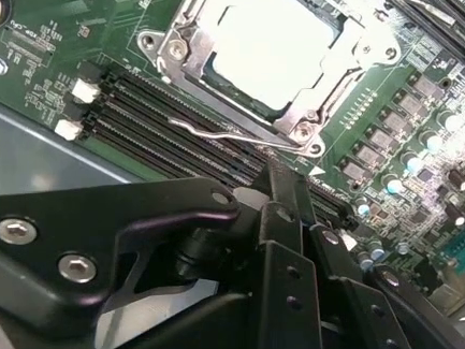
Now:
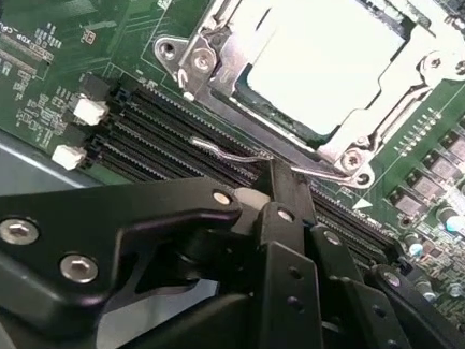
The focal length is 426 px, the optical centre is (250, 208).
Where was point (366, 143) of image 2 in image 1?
[315, 118]
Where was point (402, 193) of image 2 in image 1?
[348, 161]
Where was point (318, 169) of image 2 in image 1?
[277, 140]
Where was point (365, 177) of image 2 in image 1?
[317, 147]
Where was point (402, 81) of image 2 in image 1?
[340, 64]
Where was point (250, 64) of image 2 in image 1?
[215, 52]
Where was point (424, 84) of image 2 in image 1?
[359, 67]
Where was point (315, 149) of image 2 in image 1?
[272, 123]
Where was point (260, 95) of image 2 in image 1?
[224, 77]
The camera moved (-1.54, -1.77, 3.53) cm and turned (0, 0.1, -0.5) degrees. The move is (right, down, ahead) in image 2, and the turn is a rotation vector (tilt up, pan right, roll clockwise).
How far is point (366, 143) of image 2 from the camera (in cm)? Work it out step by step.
Match in image 1: (315, 118)
Lens distortion: small
Without the rotation = (315, 118) rotated by (0, -0.1, 0.5) degrees = (315, 119)
Disparity in x = 315 - 366 = -51 px
Pixels from centre = 315 - 250 = 65 px
Depth = (focal length * move right - pixels from centre * move ahead) / disparity = (426 * (-1.54) - 65 * 3.53) / (-51) = (-656.04 - 229.45) / (-51) = -885.49 / (-51) = 17.4 cm
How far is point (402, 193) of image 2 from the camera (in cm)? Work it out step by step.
Match in image 1: (348, 161)
Lens distortion: small
Without the rotation = (348, 161) rotated by (0, -0.1, 0.5) degrees = (348, 162)
Disparity in x = 348 - 402 = -54 px
Pixels from centre = 348 - 250 = 98 px
Depth = (focal length * move right - pixels from centre * move ahead) / disparity = (426 * (-1.54) - 98 * 3.53) / (-54) = (-656.04 - 345.94) / (-54) = -1001.98 / (-54) = 18.6 cm
